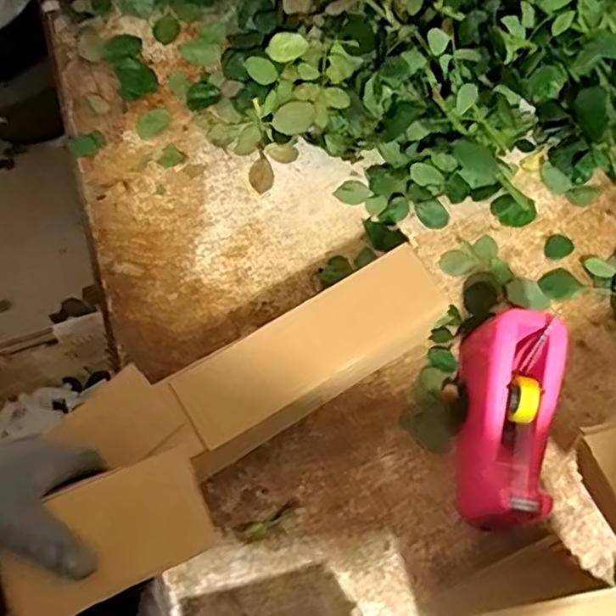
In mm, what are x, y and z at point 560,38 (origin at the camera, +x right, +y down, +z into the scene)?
(290, -310, 699)

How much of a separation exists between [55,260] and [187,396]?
1.164m

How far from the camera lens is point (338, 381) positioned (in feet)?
1.993

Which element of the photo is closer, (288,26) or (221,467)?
(221,467)

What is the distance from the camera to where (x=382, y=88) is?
738 mm

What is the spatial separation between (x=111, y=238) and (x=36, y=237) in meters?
0.981

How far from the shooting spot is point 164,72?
0.763 metres

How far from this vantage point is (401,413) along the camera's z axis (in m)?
0.651

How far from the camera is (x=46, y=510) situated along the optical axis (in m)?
0.431

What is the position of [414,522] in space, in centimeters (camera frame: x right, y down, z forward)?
(10.8, 21.7, 61.7)

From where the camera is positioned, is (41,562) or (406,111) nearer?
(41,562)

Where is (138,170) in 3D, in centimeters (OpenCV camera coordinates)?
(-20.0, -16.2, 72.0)

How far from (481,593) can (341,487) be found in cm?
17.3

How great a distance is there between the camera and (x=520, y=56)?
72.7cm

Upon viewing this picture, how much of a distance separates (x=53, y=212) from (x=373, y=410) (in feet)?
3.965

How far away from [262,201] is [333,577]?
16.40 inches

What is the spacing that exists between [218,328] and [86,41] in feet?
1.364

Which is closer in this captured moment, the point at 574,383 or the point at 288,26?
the point at 574,383

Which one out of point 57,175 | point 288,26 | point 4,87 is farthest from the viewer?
point 57,175

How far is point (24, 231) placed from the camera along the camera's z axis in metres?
1.553

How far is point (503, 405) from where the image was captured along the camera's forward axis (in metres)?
0.578

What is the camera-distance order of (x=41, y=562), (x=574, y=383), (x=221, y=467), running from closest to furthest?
(x=41, y=562), (x=221, y=467), (x=574, y=383)

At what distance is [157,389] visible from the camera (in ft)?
1.873
